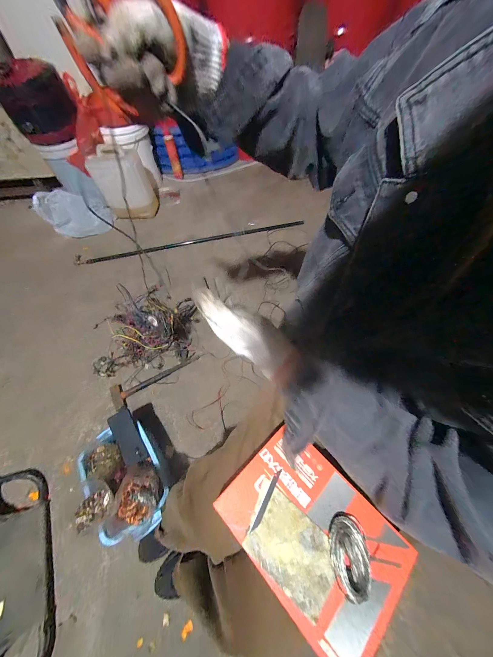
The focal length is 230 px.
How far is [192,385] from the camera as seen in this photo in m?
0.929

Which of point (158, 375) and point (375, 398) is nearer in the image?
point (375, 398)

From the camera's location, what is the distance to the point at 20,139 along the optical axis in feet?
3.981

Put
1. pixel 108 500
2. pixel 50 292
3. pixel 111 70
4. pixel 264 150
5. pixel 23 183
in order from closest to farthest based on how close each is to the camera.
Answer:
pixel 111 70
pixel 264 150
pixel 108 500
pixel 50 292
pixel 23 183

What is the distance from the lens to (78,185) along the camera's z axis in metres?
1.211

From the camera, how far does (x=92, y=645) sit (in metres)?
0.604

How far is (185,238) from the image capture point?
1.507 meters

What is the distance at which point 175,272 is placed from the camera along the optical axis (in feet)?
3.790

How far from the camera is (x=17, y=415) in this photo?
892mm

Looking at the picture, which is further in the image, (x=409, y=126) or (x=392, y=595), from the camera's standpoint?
(x=392, y=595)

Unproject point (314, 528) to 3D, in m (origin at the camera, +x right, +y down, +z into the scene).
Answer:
(0.086, 0.252, 0.287)

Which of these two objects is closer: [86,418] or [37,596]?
[37,596]

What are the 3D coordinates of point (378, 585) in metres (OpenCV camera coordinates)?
(0.151, 0.295, 0.262)

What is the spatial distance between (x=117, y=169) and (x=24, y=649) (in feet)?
5.950

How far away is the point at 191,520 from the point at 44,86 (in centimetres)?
171.6

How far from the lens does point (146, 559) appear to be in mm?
666

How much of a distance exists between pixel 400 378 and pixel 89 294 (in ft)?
4.563

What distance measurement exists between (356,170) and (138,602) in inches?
44.49

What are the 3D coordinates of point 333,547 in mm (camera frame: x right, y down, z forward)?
(101, 253, 264)

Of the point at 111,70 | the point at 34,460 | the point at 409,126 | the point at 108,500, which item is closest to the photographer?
the point at 409,126

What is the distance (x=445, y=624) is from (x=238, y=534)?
77.4 cm

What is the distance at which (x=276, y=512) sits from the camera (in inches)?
11.62

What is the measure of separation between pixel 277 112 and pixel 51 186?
1.841m
